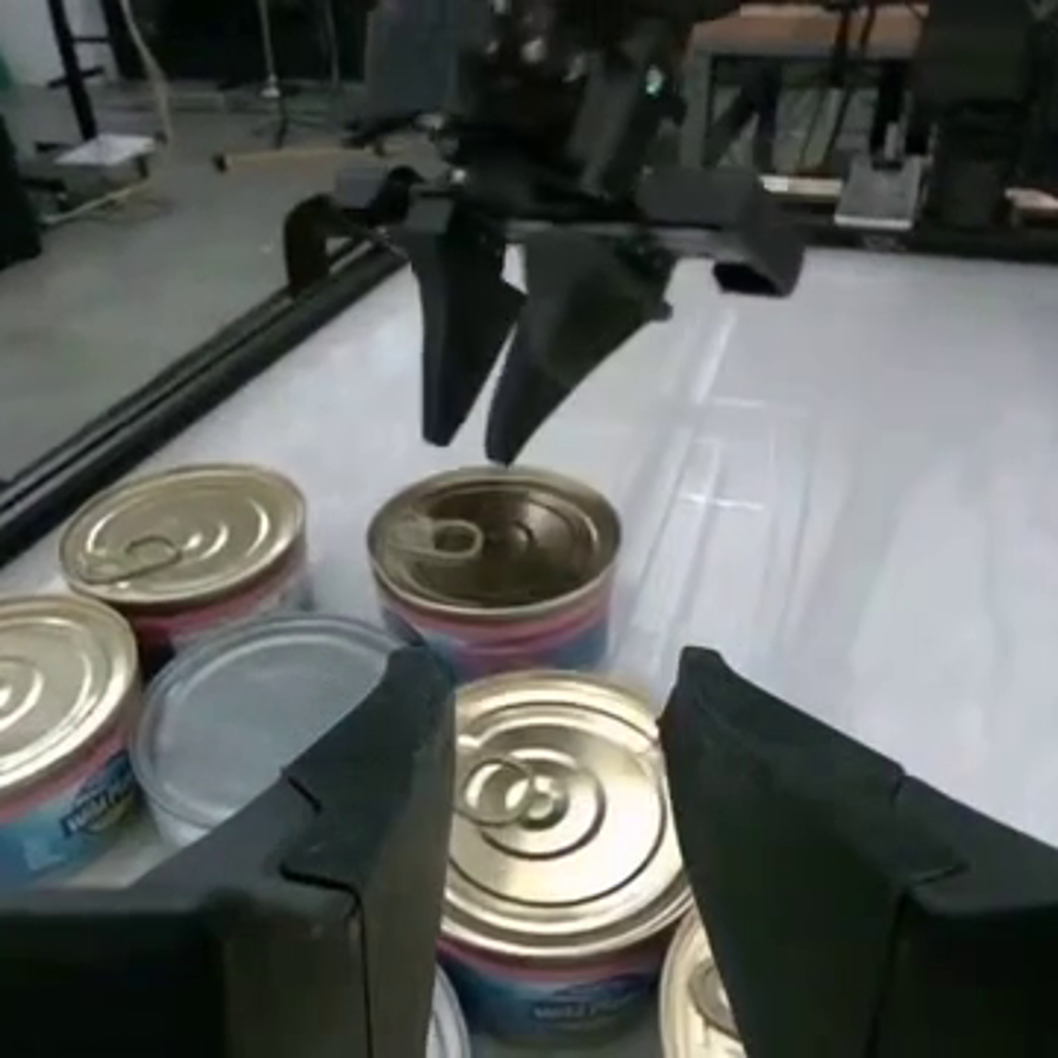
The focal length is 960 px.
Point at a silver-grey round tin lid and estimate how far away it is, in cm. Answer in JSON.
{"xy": [265, 686], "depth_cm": 28.5}
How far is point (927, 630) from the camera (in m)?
0.335
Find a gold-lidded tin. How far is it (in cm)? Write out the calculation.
Location: (495, 539)
Edge pixels: (374, 573), (612, 573)
Span in pixels = 612 - 374 = 238 px
Actual span ≈ 7.6 cm
Depth = focal length * actual span / span in pixels = 960 * 7.6 / 238 = 30.7 cm
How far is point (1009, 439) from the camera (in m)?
0.440
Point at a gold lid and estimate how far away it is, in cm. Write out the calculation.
Location: (180, 533)
Edge pixels: (63, 534), (301, 534)
Span in pixels = 301 - 63 = 238 px
Actual span ≈ 8.7 cm
Depth = focal length * actual span / span in pixels = 960 * 8.7 / 238 = 35.1 cm
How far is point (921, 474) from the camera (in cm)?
41.8
